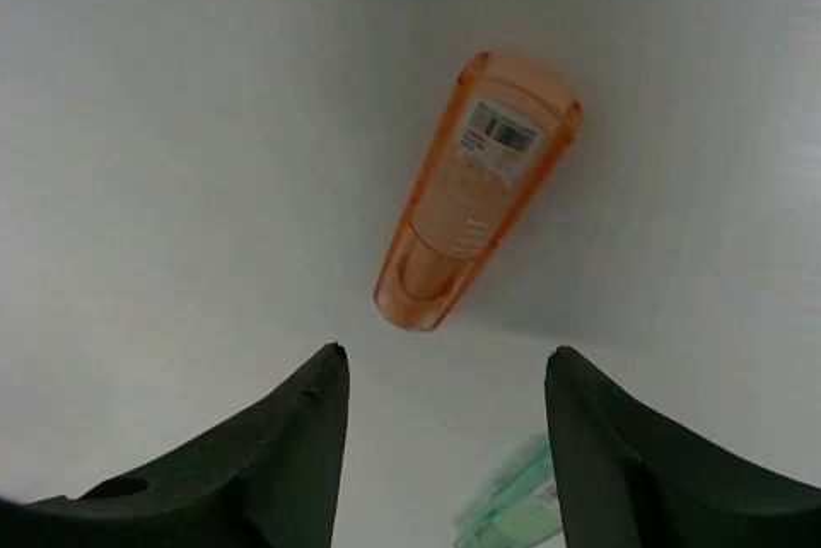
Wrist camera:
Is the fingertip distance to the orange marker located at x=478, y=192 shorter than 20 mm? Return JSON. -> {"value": false}
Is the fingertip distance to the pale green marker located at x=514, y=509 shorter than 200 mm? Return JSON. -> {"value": true}
